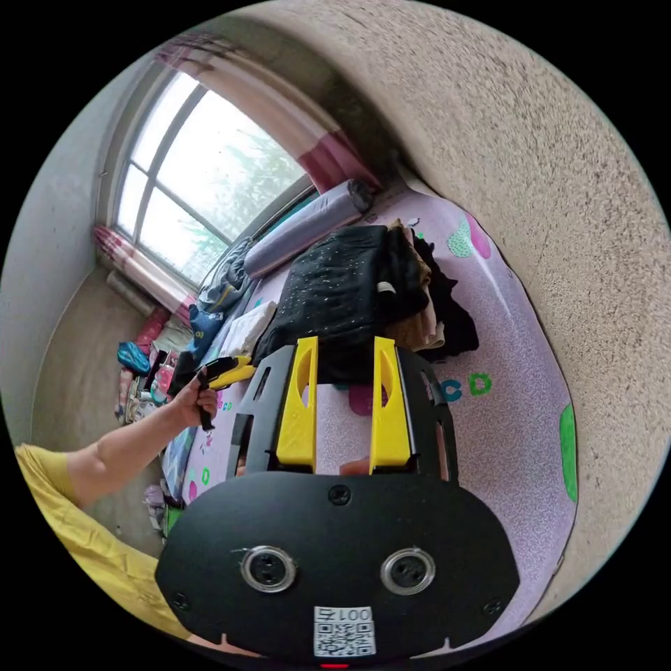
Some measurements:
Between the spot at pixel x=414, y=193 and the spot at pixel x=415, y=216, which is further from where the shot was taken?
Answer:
the spot at pixel x=414, y=193
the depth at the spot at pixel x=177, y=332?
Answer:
225.8 centimeters
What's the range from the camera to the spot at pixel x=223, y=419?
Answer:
76.0 centimeters
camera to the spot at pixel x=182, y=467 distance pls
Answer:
78.1 centimeters
